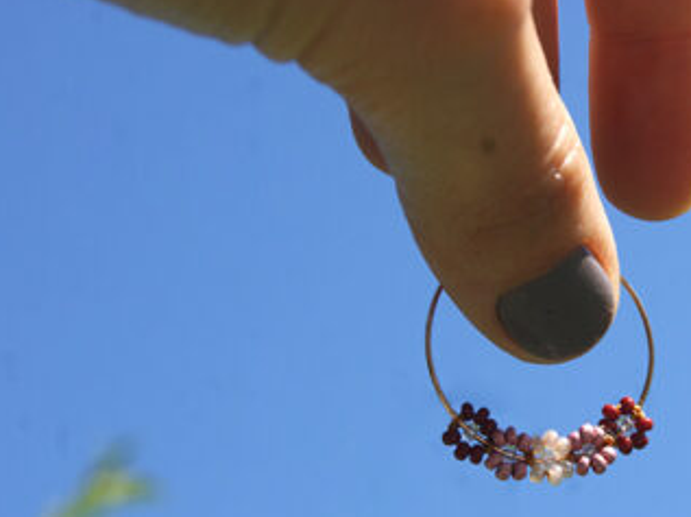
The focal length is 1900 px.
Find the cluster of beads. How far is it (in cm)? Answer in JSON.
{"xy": [548, 446], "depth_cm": 21.7}
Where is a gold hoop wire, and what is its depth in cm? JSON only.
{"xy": [628, 291], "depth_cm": 22.3}
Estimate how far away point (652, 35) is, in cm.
20.5
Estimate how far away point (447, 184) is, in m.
0.170
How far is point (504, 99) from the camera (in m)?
0.164
